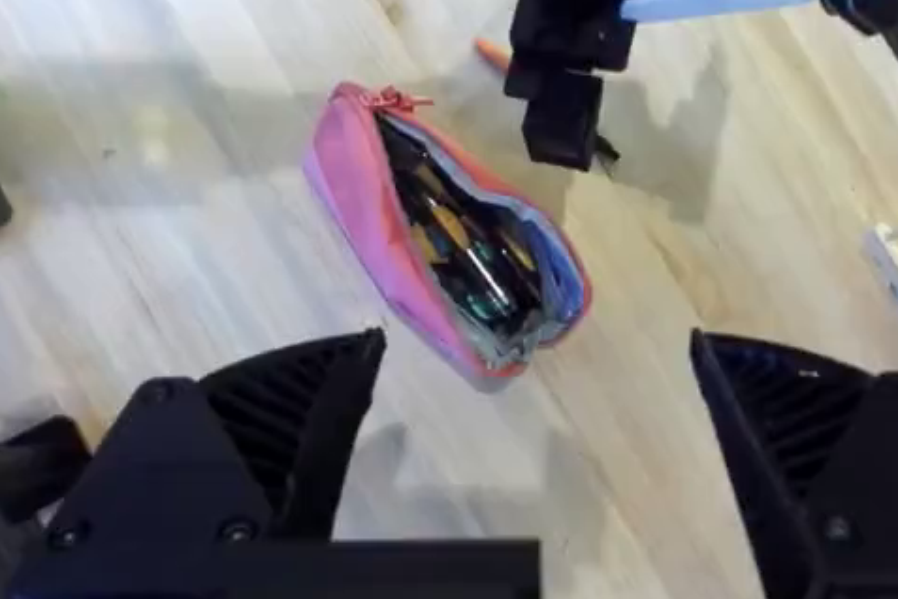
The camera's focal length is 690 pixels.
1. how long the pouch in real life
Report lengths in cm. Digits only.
21.8
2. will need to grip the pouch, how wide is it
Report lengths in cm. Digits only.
10.4
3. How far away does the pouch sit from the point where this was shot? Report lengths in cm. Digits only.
42.6
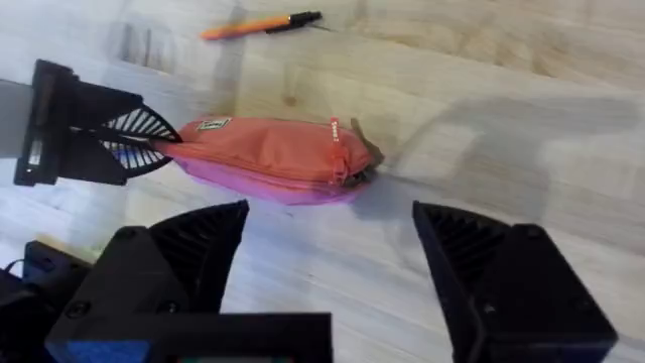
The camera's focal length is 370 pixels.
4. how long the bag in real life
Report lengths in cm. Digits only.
21.1
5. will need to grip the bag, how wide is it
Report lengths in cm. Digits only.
7.9
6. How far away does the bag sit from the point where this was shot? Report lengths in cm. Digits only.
34.9
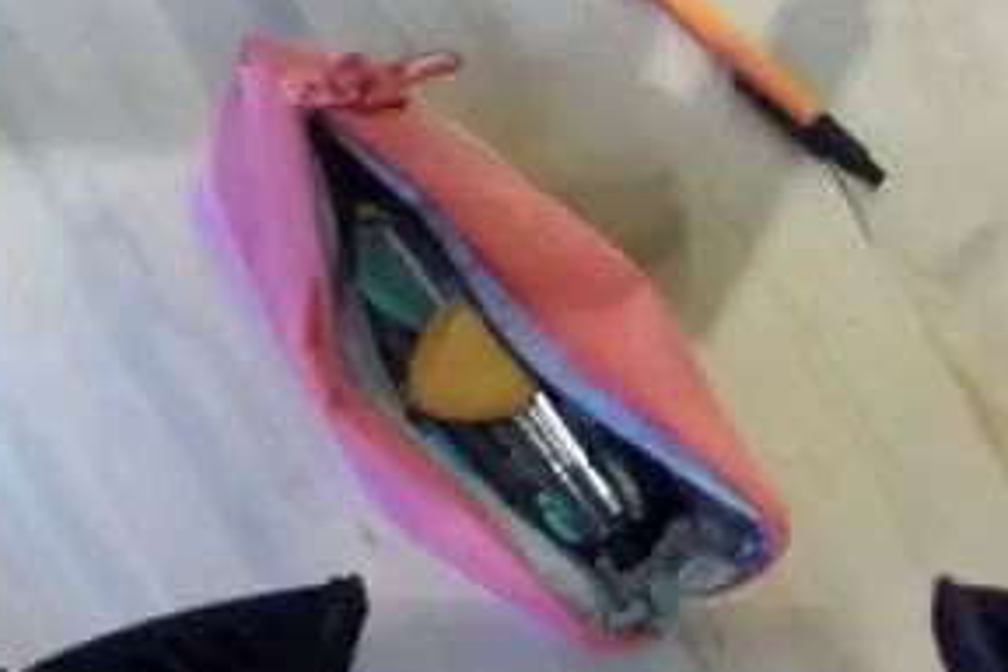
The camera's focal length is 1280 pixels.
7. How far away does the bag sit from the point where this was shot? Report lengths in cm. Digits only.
40.9
